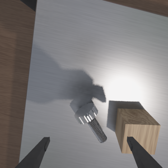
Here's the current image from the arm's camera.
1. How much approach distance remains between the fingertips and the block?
The approach-axis offset between the TCP and the block is 2.0 centimeters.
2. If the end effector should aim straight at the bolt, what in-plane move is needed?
Lining up the fingers on the bolt means moving them 0.2 centimeters left and 1.2 centimeters up.
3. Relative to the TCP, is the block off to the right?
yes
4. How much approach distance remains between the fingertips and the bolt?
The approach depth from the fingertips to the bolt is about 3.3 centimeters.
